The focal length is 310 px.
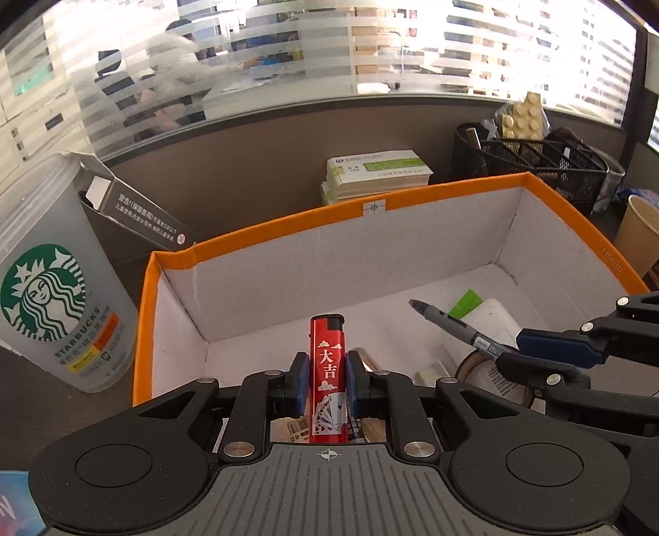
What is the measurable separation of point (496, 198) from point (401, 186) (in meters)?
0.094

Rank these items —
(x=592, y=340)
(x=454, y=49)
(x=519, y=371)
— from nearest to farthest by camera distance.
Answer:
(x=592, y=340), (x=519, y=371), (x=454, y=49)

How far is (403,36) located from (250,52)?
14.3 centimetres

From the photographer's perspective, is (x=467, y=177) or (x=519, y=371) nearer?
(x=519, y=371)

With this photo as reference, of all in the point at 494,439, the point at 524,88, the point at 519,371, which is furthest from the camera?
the point at 524,88

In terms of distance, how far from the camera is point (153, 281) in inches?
6.14

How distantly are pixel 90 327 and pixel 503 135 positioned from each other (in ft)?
1.424

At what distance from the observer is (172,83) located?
0.210 metres

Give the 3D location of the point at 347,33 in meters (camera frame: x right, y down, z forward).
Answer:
(0.015, -0.226, 0.208)

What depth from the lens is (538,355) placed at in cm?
13.4

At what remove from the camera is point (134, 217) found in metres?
0.192

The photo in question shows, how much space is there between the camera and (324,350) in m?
0.150

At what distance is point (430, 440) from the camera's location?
0.061m

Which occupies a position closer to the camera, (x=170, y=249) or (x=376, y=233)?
(x=376, y=233)

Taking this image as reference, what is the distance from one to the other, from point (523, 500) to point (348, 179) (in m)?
0.268

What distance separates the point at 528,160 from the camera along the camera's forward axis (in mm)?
261

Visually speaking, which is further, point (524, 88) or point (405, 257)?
point (524, 88)

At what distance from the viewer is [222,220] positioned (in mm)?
320

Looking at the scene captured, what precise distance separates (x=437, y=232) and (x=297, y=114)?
0.167m

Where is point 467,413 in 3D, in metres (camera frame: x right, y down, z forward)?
(0.035, 0.033, 0.069)

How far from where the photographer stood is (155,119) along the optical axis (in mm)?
230

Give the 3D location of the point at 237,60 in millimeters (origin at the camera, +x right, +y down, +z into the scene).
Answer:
(-83, -199, 211)

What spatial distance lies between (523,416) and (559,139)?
385 millimetres
